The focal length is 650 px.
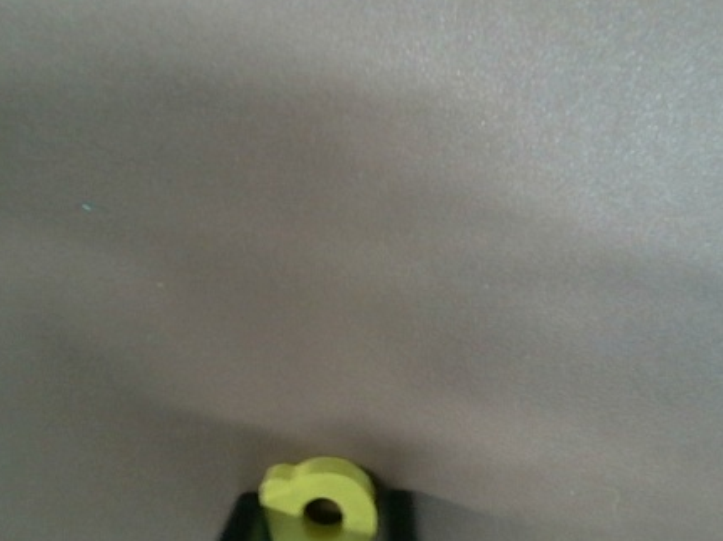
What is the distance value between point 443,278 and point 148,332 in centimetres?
6.6

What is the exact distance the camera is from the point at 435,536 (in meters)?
0.15

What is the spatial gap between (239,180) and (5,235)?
5.1 cm

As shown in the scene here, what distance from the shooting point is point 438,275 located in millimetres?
140

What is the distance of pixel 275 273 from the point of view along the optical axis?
14.0 centimetres

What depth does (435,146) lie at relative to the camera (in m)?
0.13

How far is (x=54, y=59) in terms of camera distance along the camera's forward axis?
12.9 centimetres

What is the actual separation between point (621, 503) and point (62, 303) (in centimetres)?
13.7

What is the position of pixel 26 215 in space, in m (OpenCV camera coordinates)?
(-0.070, -0.012, 0.136)

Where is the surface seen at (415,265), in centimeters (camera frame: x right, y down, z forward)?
(1.2, -0.1, 13.9)

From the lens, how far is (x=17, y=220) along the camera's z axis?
13.7cm

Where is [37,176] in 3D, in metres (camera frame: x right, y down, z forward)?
(-0.067, -0.019, 0.135)

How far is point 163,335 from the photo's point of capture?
143 mm

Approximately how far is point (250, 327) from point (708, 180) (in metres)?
0.10

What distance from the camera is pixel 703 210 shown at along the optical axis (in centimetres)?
13.7

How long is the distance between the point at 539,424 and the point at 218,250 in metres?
0.08

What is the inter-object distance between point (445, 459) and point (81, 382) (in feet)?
0.28

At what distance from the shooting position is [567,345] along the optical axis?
0.472ft

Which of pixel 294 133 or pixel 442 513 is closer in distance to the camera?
pixel 294 133
